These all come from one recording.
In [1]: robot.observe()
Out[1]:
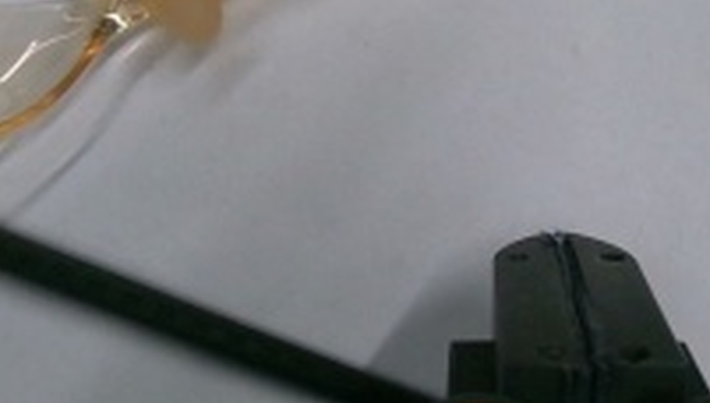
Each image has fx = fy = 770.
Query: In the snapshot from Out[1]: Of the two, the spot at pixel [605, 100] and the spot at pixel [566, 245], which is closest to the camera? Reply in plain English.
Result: The spot at pixel [566, 245] sits closer.
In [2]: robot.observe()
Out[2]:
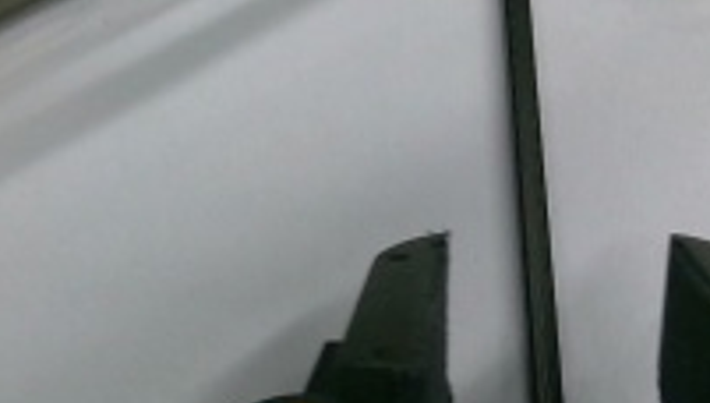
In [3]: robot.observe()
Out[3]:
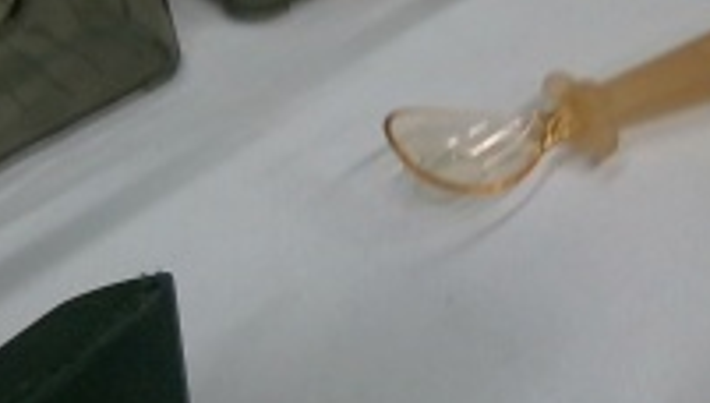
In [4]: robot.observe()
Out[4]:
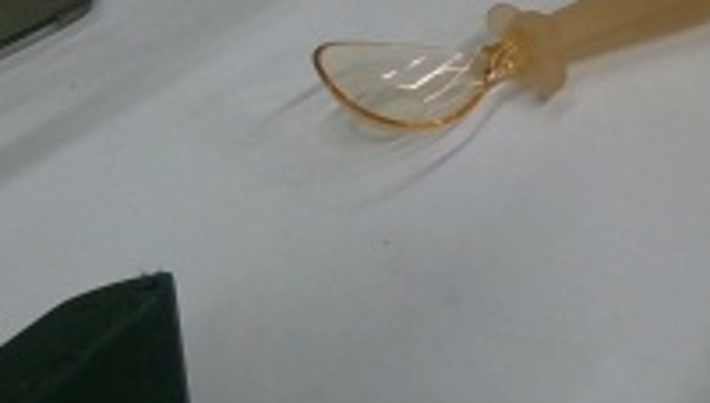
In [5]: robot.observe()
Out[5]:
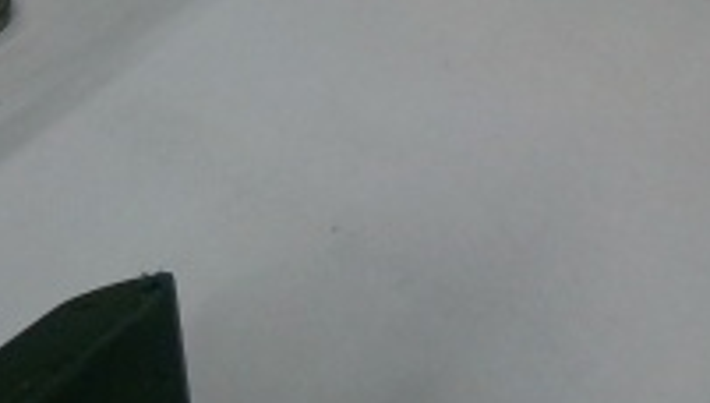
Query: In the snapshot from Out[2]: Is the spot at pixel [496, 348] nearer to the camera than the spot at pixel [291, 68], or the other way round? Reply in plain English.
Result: It looks like the spot at pixel [496, 348] is nearer.
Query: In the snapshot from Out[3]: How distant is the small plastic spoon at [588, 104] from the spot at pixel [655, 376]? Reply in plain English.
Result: Around 2.9 inches.
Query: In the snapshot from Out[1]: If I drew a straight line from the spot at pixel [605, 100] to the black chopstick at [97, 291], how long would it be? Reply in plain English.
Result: Roughly 3.3 inches in a straight line.
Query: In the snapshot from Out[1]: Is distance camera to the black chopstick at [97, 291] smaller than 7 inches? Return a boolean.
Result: true
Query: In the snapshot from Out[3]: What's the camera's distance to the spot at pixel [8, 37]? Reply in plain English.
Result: Its depth is about 6.9 inches.
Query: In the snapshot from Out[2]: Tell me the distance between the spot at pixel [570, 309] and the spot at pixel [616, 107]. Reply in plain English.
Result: Looks like 1.8 inches.
